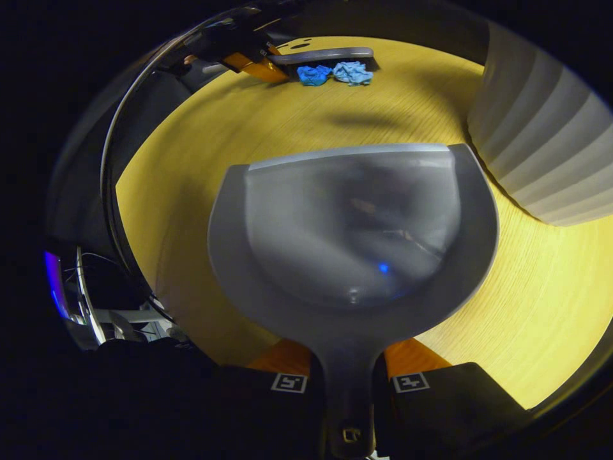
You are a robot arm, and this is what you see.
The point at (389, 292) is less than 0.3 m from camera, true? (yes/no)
Yes.
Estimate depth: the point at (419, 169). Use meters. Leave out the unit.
0.158
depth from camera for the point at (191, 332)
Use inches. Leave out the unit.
7.8
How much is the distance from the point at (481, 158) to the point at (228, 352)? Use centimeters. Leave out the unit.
36.6
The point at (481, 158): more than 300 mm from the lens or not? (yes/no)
No.
